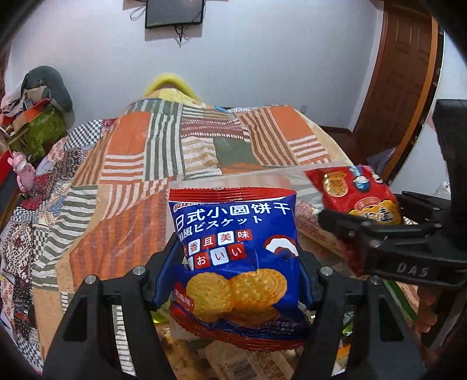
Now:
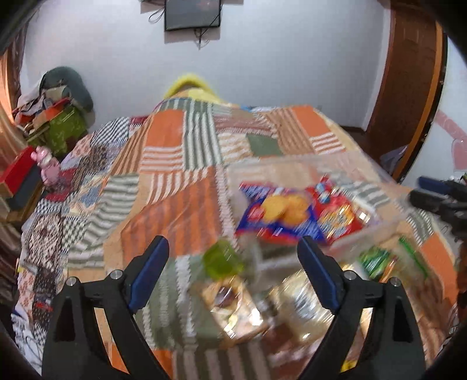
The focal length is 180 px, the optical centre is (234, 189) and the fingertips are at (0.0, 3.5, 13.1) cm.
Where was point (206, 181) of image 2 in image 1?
[161, 195]
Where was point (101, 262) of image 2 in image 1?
[54, 284]
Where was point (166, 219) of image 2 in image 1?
[110, 242]
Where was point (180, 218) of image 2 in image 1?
[124, 242]
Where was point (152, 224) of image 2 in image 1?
[98, 246]
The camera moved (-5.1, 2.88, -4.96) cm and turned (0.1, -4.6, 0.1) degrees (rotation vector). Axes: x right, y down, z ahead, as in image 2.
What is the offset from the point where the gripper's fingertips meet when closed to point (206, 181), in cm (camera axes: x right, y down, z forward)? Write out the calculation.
Match in image 1: (161, 195)
Lens distortion: too large to triangulate
Depth by eye: about 31.7 cm
Right of the camera = (x - centre x) * depth / focal length = (206 - 234) * 31.7 / 180 = -4.9 cm
Down from the camera = (y - centre y) * depth / focal length = (181 - 189) * 31.7 / 180 = -1.4 cm
Offset = (right, down, depth) - fingertips = (-4.9, -1.4, 31.7) - (0.0, 3.5, 13.1) = (-4.9, -4.9, 18.6) cm
Between the fingers? no
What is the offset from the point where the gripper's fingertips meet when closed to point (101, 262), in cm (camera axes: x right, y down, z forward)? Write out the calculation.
Match in image 1: (54, 284)
Lens distortion: too large to triangulate
Depth by eye: about 20.8 cm
Right of the camera: about -21.1 cm
Down from the camera: about 11.6 cm
Offset = (right, down, depth) - fingertips = (-21.1, 11.6, 20.8) - (0.0, 3.5, 13.1) = (-21.1, 8.1, 7.7) cm
Between the fingers? no
